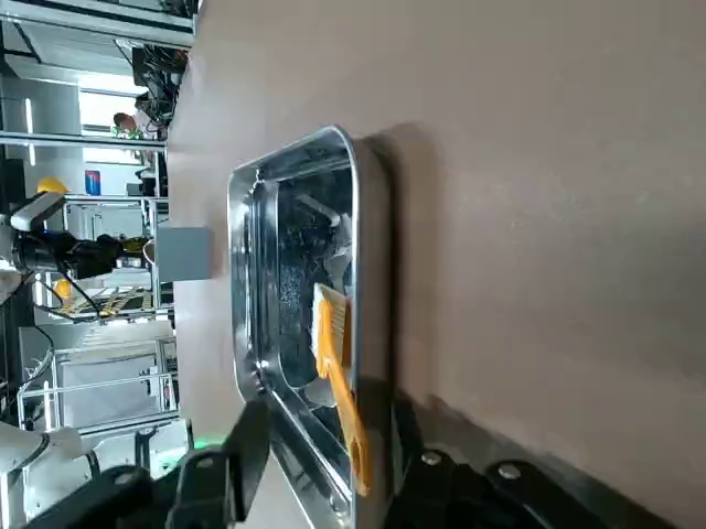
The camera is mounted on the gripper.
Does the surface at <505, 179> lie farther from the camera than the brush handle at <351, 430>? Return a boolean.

false

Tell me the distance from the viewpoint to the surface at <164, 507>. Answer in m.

0.088 m

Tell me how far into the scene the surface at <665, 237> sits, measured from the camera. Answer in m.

0.086 m

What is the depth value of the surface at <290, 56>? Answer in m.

0.295 m

